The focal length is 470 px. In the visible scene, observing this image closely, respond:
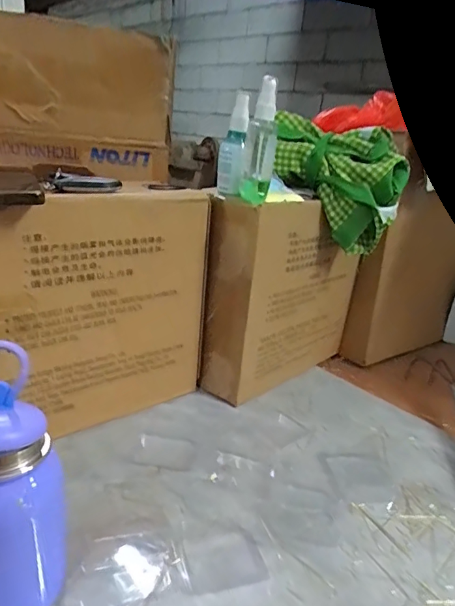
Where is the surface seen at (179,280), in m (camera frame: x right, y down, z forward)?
(-0.060, -0.028, 0.588)

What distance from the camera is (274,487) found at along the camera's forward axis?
1.610 ft

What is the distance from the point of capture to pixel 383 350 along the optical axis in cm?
82.9

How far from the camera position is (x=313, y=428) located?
1.997 feet

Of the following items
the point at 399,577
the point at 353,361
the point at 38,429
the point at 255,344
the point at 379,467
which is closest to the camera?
the point at 38,429

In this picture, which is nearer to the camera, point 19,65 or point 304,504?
point 304,504

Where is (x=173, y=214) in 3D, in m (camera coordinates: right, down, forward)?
(-0.063, -0.103, 0.543)

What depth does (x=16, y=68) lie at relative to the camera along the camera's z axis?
69.9 cm

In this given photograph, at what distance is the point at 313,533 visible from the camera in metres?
0.438

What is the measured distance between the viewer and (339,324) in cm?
79.1

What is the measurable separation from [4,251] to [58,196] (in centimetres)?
8.0

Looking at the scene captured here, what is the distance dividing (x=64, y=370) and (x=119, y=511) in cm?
16.4

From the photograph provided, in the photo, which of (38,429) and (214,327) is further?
(214,327)

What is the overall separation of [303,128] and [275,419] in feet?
1.346

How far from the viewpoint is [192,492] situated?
0.478 meters

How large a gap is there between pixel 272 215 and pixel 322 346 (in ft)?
0.981

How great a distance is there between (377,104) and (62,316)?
584 mm

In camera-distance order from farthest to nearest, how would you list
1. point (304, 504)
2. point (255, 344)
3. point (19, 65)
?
point (19, 65), point (255, 344), point (304, 504)

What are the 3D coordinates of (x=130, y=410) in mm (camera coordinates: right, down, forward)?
(-125, 138, 598)

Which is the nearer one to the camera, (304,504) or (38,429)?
(38,429)

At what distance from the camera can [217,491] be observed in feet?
1.586

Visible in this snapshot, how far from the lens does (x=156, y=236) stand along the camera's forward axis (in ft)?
1.781

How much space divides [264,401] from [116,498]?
25.9 centimetres
